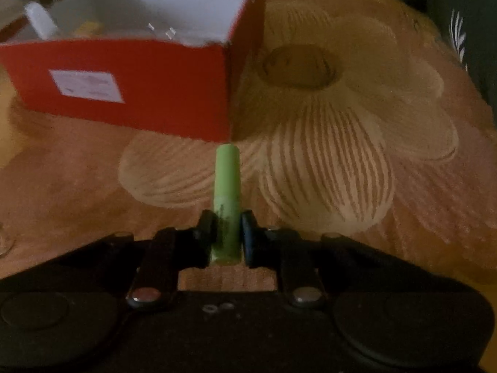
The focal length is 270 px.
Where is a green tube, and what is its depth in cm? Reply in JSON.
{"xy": [226, 250], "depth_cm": 12.1}
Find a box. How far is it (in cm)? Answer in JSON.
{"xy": [163, 68], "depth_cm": 18.8}
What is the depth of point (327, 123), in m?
0.25
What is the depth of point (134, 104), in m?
0.23
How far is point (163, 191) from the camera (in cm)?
21.1
